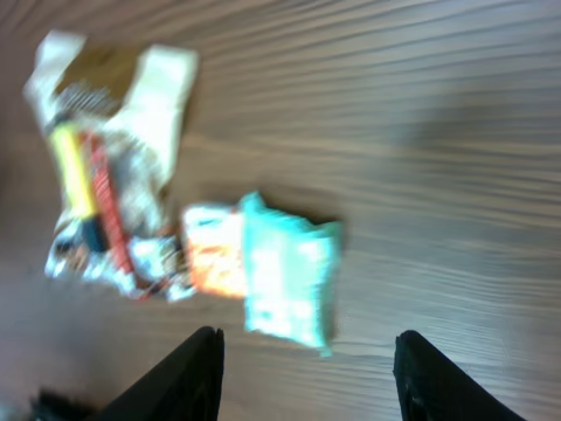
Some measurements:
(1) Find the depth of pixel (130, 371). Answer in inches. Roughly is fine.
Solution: 18 in.
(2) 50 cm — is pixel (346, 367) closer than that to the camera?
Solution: Yes.
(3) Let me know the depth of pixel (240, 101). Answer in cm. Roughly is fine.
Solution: 28 cm.
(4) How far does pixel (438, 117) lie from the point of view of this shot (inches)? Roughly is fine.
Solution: 9 in.
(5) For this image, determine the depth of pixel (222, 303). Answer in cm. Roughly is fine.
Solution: 36 cm.
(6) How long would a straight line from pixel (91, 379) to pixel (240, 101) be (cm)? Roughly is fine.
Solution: 42 cm.
